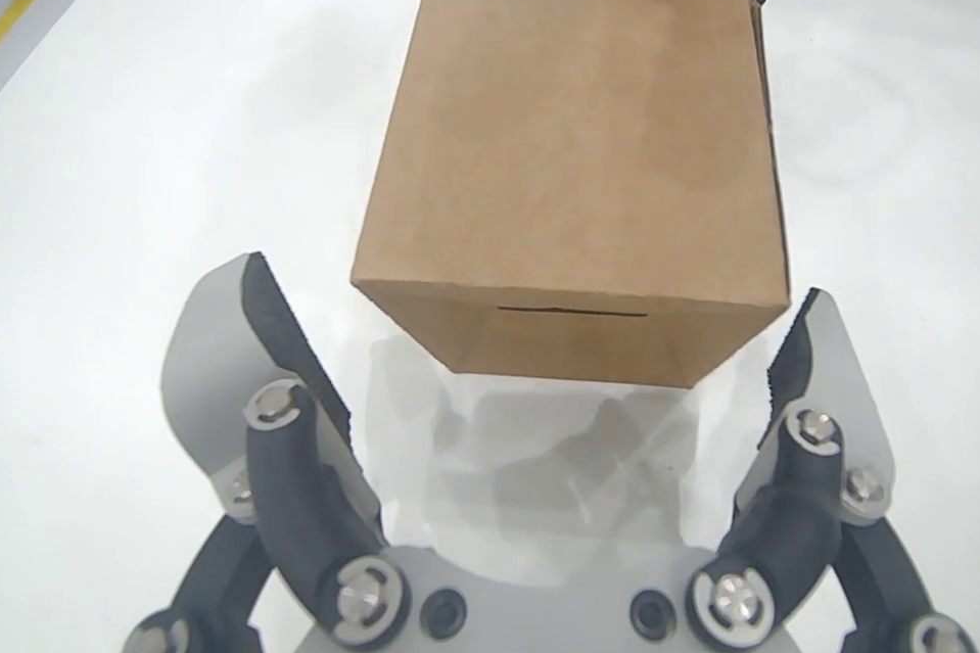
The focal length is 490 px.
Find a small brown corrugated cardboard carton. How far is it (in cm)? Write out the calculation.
Pixel: (572, 206)
Opposite edges: (368, 206), (773, 160)
Span in the image = sqrt((773 - 368)^2 + (206 - 160)^2) = 408 px
True span ≈ 8.0 cm
Distance from the camera = focal length * true span / span in the image = 490 * 8.0 / 408 = 9.6 cm
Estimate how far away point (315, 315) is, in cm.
17.4
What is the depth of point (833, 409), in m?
0.088
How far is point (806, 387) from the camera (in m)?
0.091
